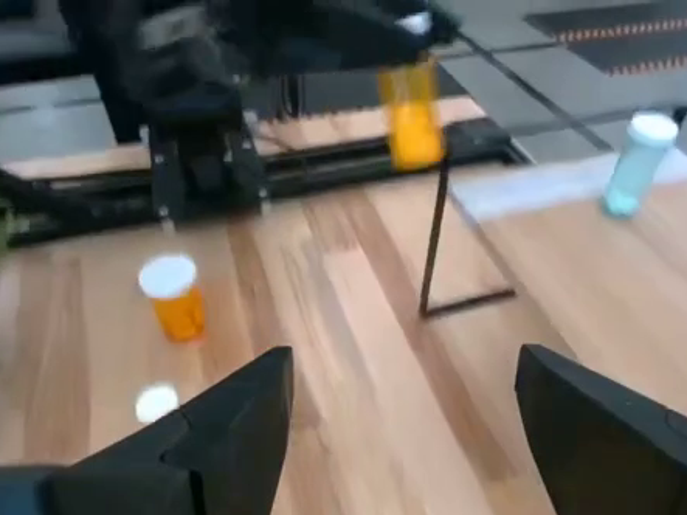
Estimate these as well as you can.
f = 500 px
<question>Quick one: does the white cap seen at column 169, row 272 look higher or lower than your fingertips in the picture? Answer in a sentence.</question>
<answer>The white cap seen at column 169, row 272 is higher in the picture.</answer>
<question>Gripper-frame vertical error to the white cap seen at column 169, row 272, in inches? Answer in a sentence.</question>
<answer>Move 3.1 inches down.</answer>
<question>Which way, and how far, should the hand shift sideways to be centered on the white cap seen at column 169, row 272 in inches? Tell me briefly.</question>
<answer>6.6 inches left, approximately.</answer>
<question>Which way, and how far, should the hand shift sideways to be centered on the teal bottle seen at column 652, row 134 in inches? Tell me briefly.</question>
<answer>6.4 inches right, approximately.</answer>
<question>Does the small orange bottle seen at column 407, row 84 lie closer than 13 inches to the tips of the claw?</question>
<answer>yes</answer>
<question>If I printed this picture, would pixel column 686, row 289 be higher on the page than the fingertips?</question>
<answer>Yes.</answer>
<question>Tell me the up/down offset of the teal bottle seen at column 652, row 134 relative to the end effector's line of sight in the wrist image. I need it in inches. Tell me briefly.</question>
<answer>Just 1.4 inches up.</answer>
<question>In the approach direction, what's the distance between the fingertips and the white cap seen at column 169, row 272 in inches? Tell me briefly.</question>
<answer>About 11.4 inches, forward only.</answer>
